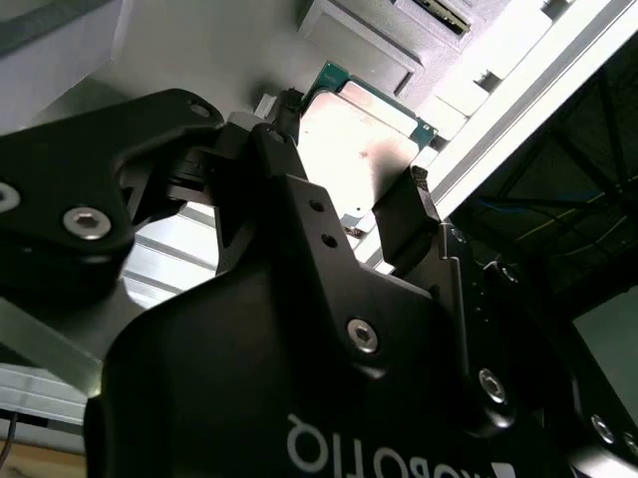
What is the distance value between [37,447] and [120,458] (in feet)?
3.534

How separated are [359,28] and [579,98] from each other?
110.5cm

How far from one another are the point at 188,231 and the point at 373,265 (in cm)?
13.2

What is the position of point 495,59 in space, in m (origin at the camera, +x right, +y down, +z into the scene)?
(0.088, -0.088, 0.193)

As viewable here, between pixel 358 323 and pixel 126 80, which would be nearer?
pixel 358 323

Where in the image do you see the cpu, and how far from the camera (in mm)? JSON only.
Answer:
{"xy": [359, 138], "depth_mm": 147}

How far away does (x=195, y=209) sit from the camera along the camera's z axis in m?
0.247

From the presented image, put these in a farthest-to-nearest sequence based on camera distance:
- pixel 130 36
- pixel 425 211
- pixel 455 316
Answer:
1. pixel 130 36
2. pixel 425 211
3. pixel 455 316

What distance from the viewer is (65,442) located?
86.7cm

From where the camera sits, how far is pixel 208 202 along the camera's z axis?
11.6 centimetres

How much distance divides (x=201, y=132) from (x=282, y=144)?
2.2 cm

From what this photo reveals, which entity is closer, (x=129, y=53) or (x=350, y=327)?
(x=350, y=327)

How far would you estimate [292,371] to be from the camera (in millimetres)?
67

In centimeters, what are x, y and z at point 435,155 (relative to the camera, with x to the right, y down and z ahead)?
(6.9, -4.7, 22.9)

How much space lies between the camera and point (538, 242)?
136.7 cm

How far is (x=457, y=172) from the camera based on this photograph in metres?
0.236

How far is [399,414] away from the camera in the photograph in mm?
70

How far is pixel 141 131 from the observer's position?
8.8 cm
